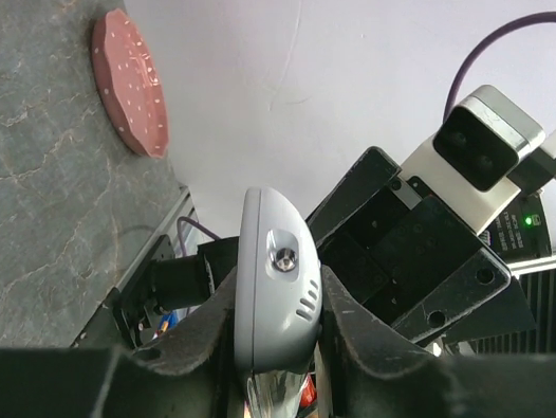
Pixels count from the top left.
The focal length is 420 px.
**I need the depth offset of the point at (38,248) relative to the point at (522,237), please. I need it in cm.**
4.2 centimetres

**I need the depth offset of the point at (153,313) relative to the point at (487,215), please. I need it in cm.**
26.3 centimetres

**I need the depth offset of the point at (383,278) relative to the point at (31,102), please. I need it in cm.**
-12.0 centimetres

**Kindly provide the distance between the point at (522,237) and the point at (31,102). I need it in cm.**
39.9 centimetres

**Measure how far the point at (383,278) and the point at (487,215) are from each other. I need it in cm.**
6.8 centimetres

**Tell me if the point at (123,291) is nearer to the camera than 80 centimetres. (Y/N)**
Y

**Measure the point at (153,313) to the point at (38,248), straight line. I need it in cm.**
19.6 centimetres

